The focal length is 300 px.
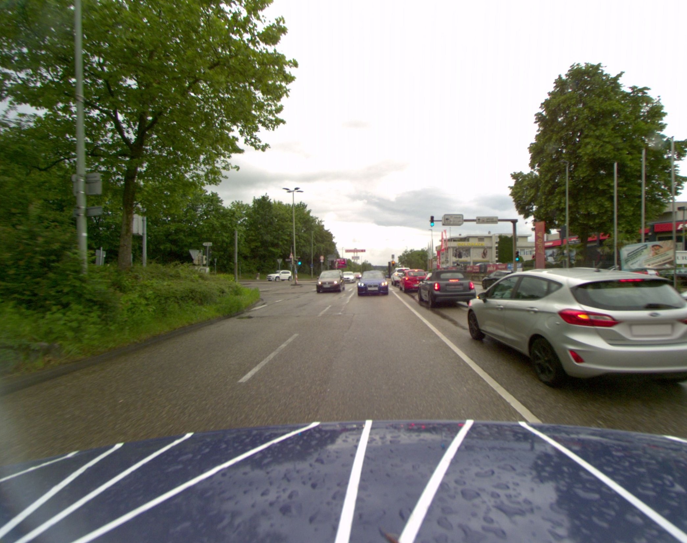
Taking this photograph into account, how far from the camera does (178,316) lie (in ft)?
29.9

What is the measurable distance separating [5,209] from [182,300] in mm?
4247

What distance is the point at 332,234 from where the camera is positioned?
256 ft

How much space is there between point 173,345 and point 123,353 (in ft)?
3.41

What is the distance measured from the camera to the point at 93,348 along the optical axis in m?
6.05

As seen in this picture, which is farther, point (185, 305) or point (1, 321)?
point (185, 305)

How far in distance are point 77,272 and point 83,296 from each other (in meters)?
0.62

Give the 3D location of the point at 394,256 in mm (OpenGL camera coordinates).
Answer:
(7678, 2235, -43838)

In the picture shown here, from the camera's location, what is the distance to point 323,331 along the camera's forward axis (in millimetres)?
8203

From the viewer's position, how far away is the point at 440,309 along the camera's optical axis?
36.7 feet

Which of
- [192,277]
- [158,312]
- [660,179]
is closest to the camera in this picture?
[158,312]

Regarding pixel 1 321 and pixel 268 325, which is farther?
pixel 268 325

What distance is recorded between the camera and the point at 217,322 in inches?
407

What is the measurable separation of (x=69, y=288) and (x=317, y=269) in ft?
238

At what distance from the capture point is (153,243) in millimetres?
42161

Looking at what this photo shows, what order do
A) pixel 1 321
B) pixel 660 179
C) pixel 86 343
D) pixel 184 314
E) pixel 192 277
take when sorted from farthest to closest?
pixel 660 179
pixel 192 277
pixel 184 314
pixel 86 343
pixel 1 321

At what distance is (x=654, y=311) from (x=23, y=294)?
10069 mm

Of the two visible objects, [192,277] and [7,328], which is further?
[192,277]

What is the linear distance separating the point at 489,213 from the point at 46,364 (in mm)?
25325

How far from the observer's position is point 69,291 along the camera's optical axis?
627 cm

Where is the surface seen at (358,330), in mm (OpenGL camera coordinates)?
(439, -1597, -8063)

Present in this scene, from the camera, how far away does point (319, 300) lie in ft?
55.6

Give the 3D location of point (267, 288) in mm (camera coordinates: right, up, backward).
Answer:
(-6951, -1573, -28860)
